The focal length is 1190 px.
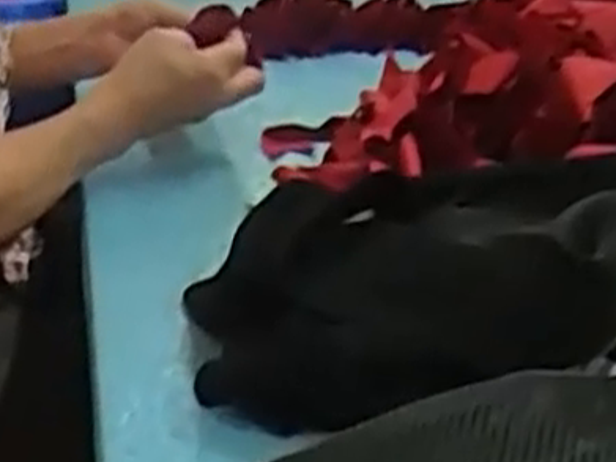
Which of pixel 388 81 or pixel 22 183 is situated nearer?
pixel 22 183

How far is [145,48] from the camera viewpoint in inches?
33.78

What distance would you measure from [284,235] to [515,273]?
14.2cm

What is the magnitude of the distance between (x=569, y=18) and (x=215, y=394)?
512 mm

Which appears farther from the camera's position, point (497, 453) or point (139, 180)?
point (139, 180)

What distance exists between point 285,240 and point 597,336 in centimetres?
18.3

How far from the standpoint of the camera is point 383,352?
0.569 meters

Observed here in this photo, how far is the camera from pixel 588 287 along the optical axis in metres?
0.572

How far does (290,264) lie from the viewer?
0.639 m

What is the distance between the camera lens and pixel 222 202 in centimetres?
86.7

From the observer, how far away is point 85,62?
1005mm

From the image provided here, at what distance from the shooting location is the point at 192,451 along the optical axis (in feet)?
1.857

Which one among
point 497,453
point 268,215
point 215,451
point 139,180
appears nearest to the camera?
point 497,453

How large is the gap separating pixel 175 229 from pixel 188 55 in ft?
0.408

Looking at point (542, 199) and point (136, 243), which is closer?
point (542, 199)

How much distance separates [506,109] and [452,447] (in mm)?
422

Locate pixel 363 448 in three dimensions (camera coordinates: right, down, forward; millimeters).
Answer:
(19, 74, 403)

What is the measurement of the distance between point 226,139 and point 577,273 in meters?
0.422

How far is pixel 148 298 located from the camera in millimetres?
694

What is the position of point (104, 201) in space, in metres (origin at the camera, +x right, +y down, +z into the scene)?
(-0.145, -0.021, 0.850)

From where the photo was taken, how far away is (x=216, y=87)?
85.0cm

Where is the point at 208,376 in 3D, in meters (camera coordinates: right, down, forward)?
(-0.048, 0.070, 0.570)

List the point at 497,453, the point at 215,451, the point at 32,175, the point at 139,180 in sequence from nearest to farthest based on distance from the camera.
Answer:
the point at 497,453
the point at 215,451
the point at 32,175
the point at 139,180
